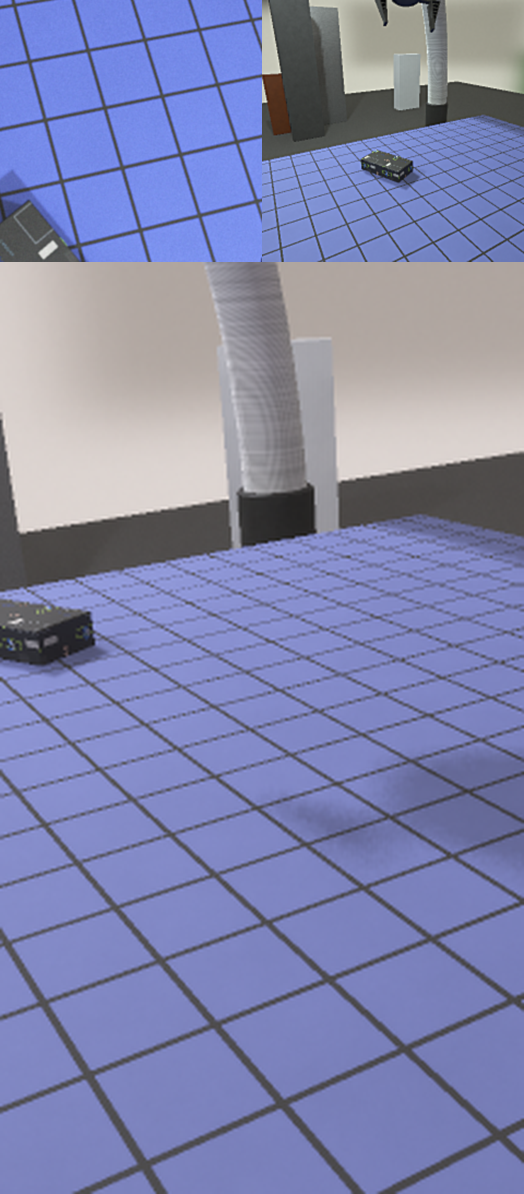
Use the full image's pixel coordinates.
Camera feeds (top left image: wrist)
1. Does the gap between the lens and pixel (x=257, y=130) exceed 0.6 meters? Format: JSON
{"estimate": false}
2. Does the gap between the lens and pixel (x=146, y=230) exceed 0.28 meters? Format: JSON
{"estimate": true}
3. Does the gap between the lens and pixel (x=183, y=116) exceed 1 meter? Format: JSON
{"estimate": false}
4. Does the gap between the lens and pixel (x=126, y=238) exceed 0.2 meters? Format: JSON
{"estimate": true}
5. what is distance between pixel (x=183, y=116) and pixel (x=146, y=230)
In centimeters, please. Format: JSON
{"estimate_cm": 8.9}
